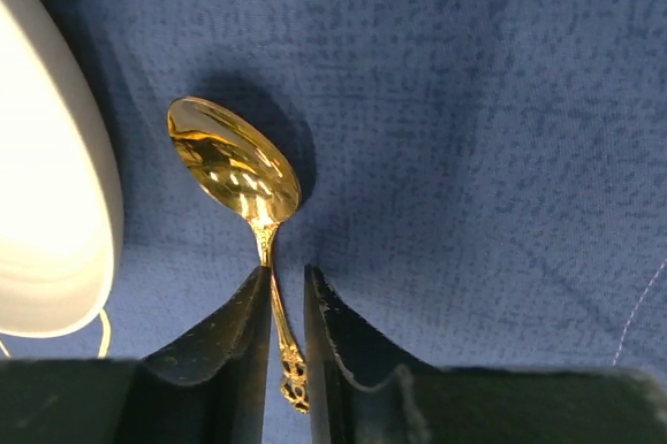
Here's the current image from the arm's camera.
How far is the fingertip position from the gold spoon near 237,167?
about 4.4 centimeters
